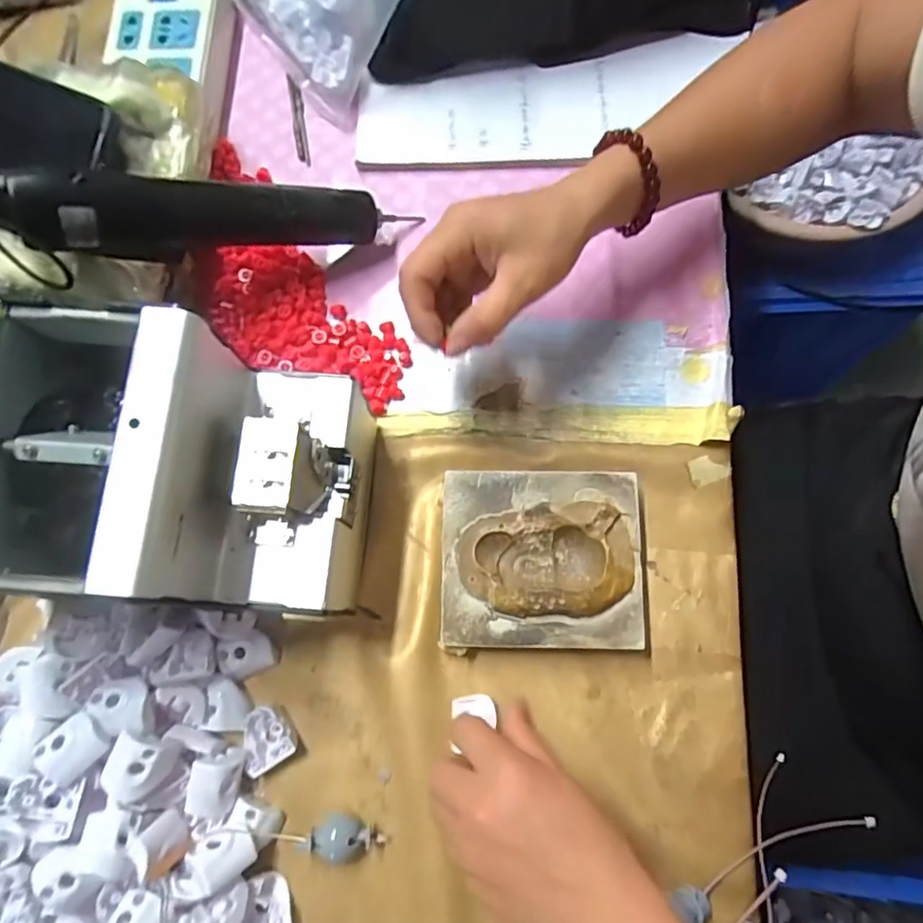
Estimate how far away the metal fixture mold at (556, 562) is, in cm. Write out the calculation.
Edges: (441, 561), (644, 562)
Actual span ≈ 12.2 cm
Apparent span = √((644 - 441)² + (562 - 561)²) = 203 px
Focal length ≈ 580 px
Depth = focal length × actual span / apparent span = 580 × 12.2 / 203 = 34.9 cm
